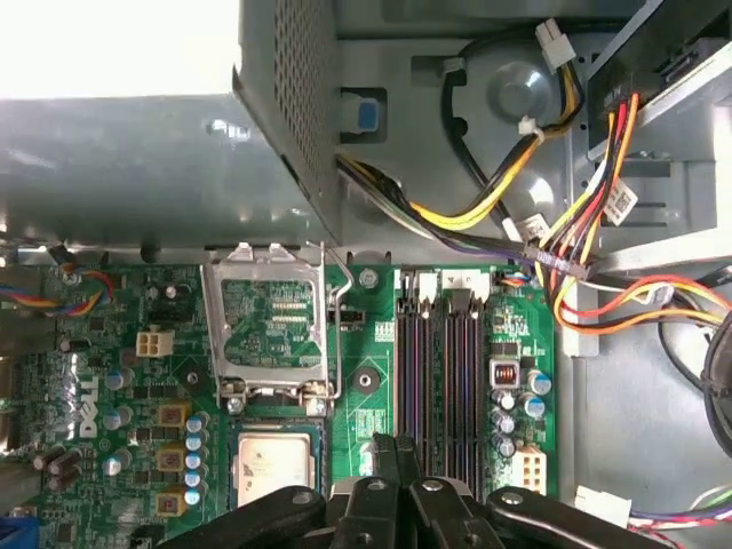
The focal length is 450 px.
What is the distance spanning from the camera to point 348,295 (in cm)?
19.7

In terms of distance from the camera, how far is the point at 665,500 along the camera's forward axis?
7.91 inches

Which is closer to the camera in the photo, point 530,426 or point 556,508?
point 556,508

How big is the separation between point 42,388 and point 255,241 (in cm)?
11.6

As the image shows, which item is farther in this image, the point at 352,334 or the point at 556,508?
the point at 352,334

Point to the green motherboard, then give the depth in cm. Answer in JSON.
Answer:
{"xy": [366, 333], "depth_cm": 19.6}

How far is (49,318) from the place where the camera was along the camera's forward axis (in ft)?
0.639

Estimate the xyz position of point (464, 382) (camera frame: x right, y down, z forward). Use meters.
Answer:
(0.041, 0.042, 0.188)

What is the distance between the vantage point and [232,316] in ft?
0.649

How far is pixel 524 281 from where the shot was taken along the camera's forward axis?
0.598 ft

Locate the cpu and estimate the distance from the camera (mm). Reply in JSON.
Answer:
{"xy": [272, 463], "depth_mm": 186}

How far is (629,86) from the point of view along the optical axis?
0.151 meters

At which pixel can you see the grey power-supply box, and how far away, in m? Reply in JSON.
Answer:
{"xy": [127, 170], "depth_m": 0.089}

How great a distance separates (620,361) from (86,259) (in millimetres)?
242

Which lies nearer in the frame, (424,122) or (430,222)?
(430,222)

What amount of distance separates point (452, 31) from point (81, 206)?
0.569ft

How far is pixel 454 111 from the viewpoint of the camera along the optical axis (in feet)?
0.688

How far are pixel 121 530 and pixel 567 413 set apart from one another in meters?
0.201

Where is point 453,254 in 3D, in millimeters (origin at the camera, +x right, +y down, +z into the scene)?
(39, -12, 202)

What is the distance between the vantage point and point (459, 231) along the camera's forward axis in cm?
20.5
